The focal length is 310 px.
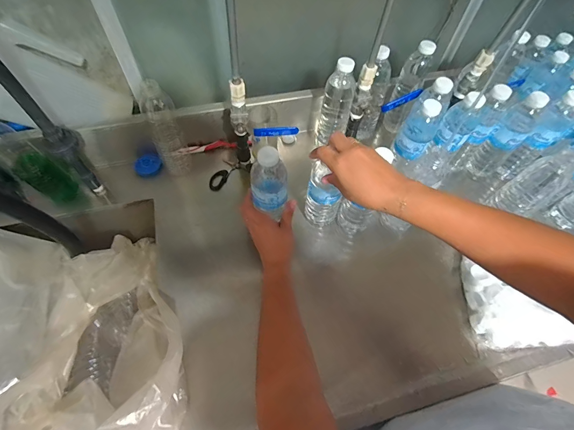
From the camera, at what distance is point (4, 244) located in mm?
447

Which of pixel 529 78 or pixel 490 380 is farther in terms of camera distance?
pixel 529 78

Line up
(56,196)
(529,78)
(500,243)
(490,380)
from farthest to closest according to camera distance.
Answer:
1. (529,78)
2. (56,196)
3. (490,380)
4. (500,243)

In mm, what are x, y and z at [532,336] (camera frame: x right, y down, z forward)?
(405, 200, 512)

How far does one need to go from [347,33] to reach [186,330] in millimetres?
723

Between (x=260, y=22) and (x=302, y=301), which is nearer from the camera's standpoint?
(x=260, y=22)

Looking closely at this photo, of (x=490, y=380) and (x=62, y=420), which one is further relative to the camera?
(x=490, y=380)

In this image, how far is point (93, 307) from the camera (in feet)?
1.474

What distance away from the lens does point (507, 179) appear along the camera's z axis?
2.273ft

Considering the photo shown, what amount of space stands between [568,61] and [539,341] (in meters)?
0.609

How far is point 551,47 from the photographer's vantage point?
0.705 meters

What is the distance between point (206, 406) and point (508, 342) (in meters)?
0.496

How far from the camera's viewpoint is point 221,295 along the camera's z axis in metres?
0.569

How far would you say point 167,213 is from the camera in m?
0.626

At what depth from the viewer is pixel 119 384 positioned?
1.494 ft

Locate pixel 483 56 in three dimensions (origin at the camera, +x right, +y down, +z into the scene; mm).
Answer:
(388, -313, 612)

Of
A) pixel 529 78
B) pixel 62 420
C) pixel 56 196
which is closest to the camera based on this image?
pixel 62 420

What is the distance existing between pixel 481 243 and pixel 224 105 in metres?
0.524

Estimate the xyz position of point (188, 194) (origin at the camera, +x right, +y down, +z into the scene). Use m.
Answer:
(-0.207, -0.043, 0.652)

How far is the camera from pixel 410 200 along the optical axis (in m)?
0.367

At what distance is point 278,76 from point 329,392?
0.822 meters

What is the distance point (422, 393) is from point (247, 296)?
323mm

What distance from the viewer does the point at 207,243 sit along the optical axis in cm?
61.2
